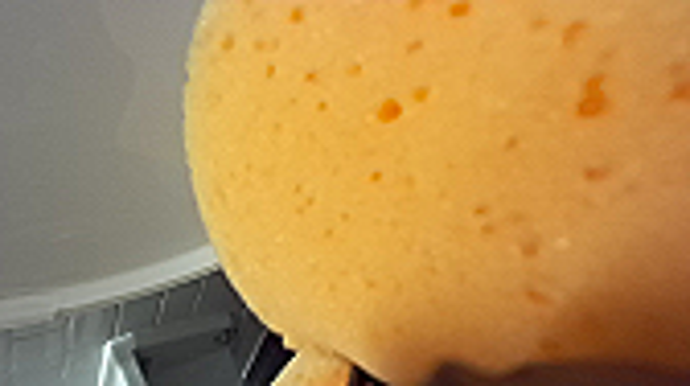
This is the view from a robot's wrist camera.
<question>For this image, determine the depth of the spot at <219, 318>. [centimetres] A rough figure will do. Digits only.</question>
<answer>88</answer>
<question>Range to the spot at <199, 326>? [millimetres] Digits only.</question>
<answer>831</answer>
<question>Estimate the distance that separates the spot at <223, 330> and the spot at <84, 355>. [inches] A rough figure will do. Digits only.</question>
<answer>11</answer>
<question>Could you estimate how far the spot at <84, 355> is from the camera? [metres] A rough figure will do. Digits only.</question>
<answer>0.69</answer>
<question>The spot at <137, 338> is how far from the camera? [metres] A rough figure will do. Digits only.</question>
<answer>0.73</answer>
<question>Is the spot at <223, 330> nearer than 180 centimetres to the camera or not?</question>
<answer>yes</answer>
